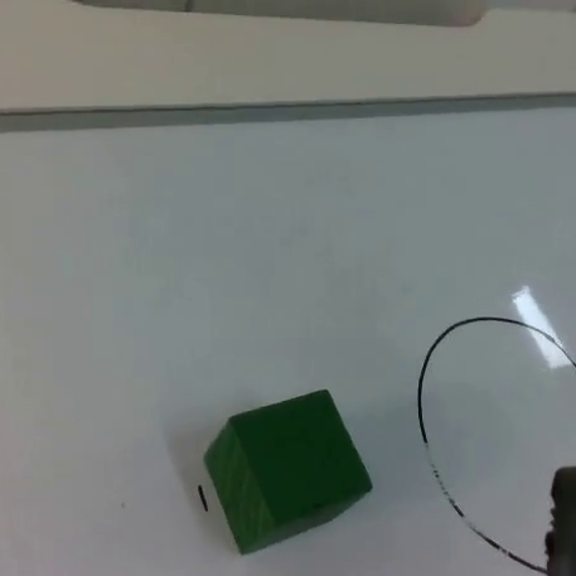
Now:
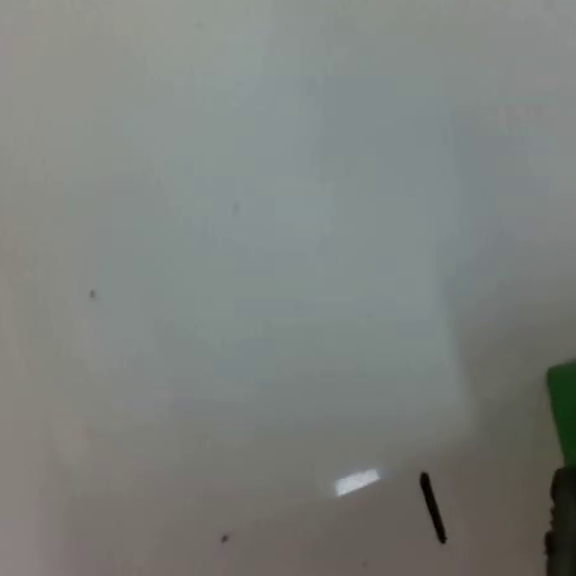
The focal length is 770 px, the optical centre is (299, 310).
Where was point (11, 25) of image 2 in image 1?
[53, 334]
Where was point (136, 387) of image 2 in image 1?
[94, 453]
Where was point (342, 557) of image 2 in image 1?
[171, 515]
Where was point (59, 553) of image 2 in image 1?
[65, 508]
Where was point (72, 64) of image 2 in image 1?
[74, 346]
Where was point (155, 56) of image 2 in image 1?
[104, 342]
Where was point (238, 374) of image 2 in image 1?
[132, 450]
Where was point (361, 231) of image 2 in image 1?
[180, 401]
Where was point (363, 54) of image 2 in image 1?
[182, 340]
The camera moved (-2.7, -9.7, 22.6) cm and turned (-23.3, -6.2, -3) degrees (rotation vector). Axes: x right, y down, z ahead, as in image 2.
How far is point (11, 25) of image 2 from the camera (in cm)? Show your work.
Same point in image 1: (53, 334)
Lens distortion: small
Without the rotation = (53, 334) rotated by (23.3, 6.2, 3) degrees = (136, -1)
Shift in x = 136 − 11 = 125 px
Pixels from centre = 136 − 299 = -163 px
Depth = (focal length × move right − pixels from centre × move ahead) / shift = (770 × (-2.7) − (-163) × 22.6) / 125 = (-2079 − (-3683.8)) / 125 = 1604.8 / 125 = 12.8 cm
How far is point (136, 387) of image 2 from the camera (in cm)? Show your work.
Same point in image 1: (94, 453)
Lens distortion: small
Without the rotation = (94, 453) rotated by (23.3, 6.2, 3) degrees = (182, 127)
Shift in y = 127 − 387 = -260 px
Pixels from centre = 127 − 310 = -183 px
Depth = (focal length × move down − pixels from centre × move ahead) / shift = (770 × (-9.7) − (-183) × 22.6) / (-260) = (-7469 − (-4135.8)) / (-260) = -3333.2 / (-260) = 12.8 cm
